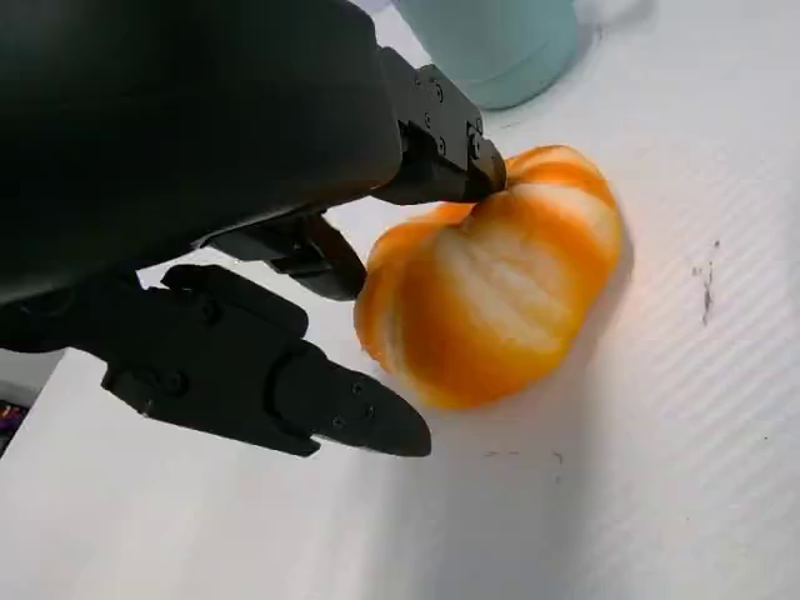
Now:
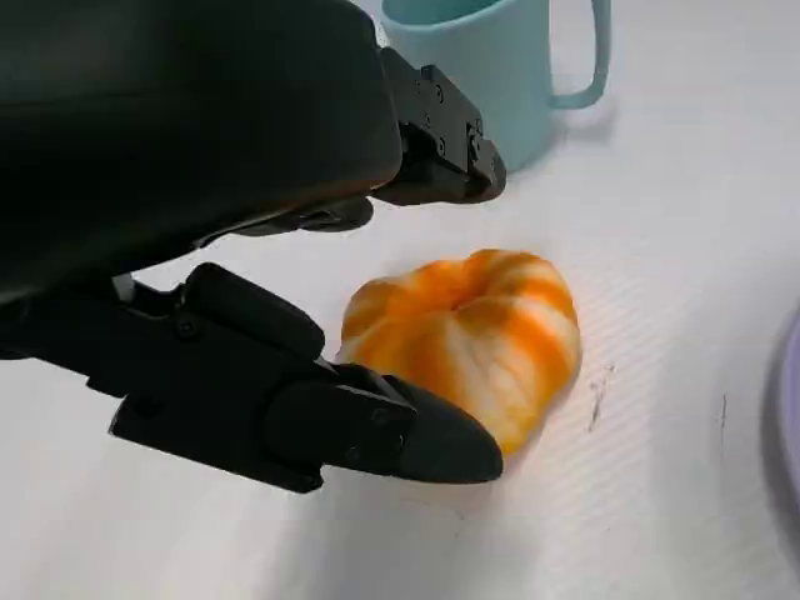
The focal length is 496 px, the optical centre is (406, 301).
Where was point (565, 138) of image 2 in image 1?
[600, 35]
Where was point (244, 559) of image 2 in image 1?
[322, 556]
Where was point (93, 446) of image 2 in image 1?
[173, 472]
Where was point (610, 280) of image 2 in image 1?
[688, 154]
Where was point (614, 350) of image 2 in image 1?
[713, 224]
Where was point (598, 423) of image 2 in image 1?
[714, 309]
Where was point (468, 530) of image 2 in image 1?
[571, 473]
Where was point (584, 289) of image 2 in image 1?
[657, 173]
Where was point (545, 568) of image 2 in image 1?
[684, 499]
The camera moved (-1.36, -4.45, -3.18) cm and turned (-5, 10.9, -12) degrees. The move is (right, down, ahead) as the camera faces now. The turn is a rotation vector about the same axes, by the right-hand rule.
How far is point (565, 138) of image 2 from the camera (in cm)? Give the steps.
In image 1: (600, 35)
Lens distortion: small
With the camera's turn undone = (600, 35) rotated by (5, -10.9, 12) degrees = (558, 33)
Disparity in y = 33 - 138 = -105 px
Pixels from centre = 33 - 301 = -268 px
Depth = (focal length × move down - pixels from centre × move ahead) / disparity = (496 × (-4.45) - (-268) × (-3.18)) / (-105) = (-2207.2 - 852.24) / (-105) = -3059.44 / (-105) = 29.1 cm
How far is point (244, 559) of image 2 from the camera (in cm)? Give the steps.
In image 1: (322, 556)
Lens distortion: small
With the camera's turn undone = (322, 556) rotated by (5, -10.9, 12) degrees = (177, 484)
Disparity in y = 484 - 559 = -75 px
Pixels from centre = 484 - 301 = 183 px
Depth = (focal length × move down - pixels from centre × move ahead) / disparity = (496 × (-4.45) - 183 × (-3.18)) / (-75) = (-2207.2 - (-581.94)) / (-75) = -1625.26 / (-75) = 21.7 cm
